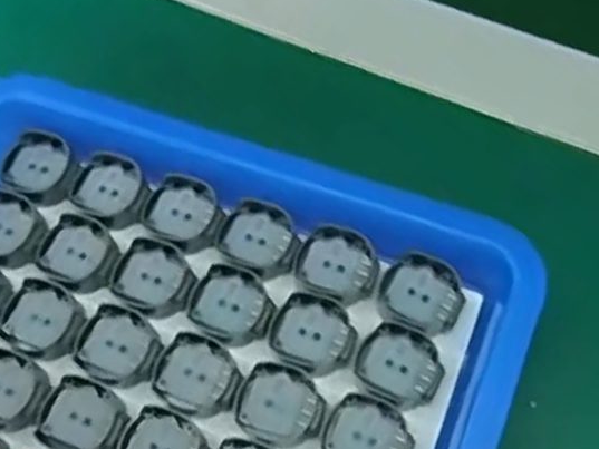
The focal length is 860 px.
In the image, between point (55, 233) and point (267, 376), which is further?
point (55, 233)

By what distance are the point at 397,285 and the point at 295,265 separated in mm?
36

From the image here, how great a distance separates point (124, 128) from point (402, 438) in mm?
153

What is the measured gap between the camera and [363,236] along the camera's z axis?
0.969 ft

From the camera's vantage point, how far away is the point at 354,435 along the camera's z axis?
273 millimetres

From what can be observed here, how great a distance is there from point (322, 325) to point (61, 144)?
0.401ft

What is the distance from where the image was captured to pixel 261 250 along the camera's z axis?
304mm

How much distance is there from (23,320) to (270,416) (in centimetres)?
9.2

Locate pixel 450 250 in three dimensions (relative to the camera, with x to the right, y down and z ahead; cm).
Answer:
(5.1, 0.9, 28.9)

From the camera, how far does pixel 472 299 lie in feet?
0.950

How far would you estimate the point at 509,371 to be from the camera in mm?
260

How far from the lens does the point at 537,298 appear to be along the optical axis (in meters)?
0.267

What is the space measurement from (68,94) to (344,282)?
12.5 cm

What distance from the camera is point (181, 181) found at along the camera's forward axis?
1.031 feet

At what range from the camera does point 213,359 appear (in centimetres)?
28.9

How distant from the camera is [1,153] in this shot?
324 millimetres

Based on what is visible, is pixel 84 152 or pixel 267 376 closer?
pixel 267 376

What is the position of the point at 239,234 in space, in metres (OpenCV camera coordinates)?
(-0.021, 0.004, 0.305)

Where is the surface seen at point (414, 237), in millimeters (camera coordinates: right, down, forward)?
(39, 5, 292)

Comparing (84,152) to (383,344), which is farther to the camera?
(84,152)
